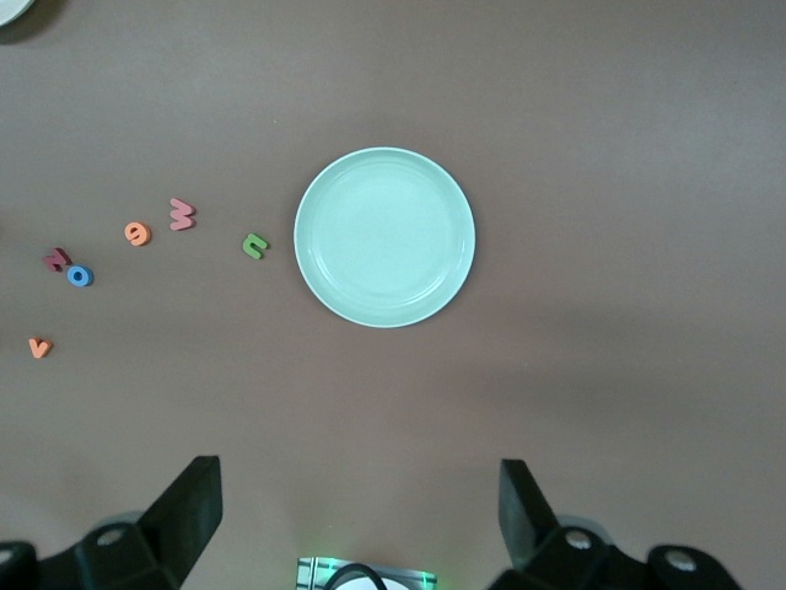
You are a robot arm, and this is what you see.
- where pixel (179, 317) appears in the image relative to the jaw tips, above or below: above
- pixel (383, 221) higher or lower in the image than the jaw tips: higher
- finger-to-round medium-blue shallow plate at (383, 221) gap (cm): 40.0
